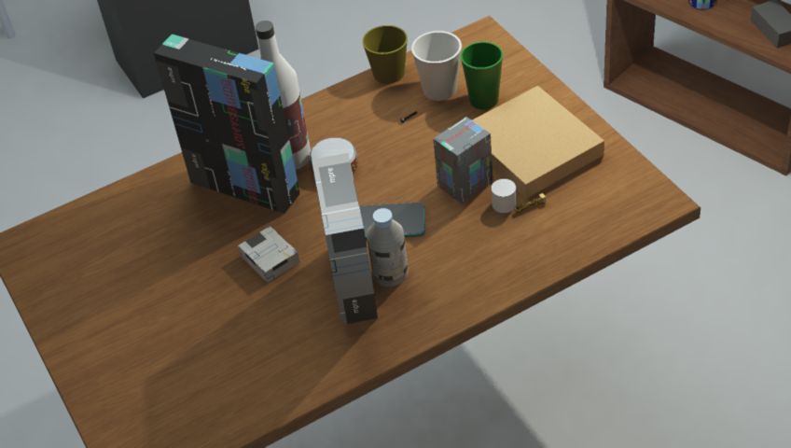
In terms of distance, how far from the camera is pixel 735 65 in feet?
11.37

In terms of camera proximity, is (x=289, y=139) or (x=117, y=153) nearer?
(x=289, y=139)

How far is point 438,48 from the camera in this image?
244.9 cm

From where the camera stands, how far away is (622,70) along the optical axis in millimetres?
3455

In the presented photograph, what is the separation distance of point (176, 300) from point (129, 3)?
143.1 centimetres

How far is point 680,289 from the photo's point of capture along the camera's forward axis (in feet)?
9.71

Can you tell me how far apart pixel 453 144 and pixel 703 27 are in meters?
1.14

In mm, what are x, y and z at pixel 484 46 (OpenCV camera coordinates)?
(164, -327, 2392)

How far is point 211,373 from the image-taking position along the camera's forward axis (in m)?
2.05

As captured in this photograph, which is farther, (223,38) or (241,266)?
(223,38)

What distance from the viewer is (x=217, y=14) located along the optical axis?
3.54 meters

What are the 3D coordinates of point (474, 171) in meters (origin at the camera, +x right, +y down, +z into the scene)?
(0.136, -0.091, 2.237)

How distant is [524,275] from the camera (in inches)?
84.10

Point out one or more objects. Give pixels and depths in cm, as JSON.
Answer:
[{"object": "box", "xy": [269, 254], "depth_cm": 218.2}]

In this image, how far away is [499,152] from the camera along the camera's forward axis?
2289mm

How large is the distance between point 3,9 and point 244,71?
193.6 cm

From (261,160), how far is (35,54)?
1.81 meters

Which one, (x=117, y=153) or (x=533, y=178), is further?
(x=117, y=153)
